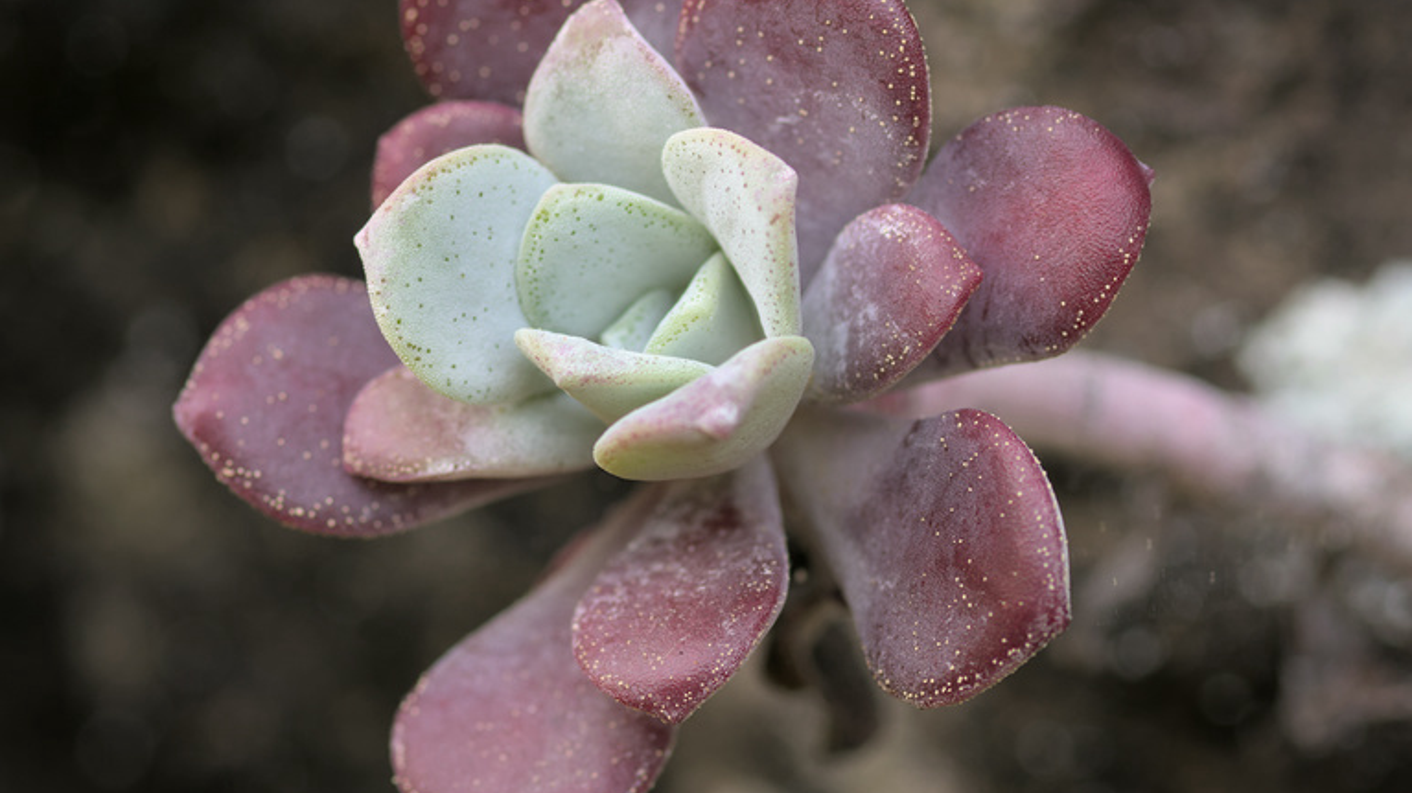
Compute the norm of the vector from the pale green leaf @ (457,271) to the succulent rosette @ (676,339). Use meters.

0.014

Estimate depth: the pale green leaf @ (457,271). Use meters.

0.112

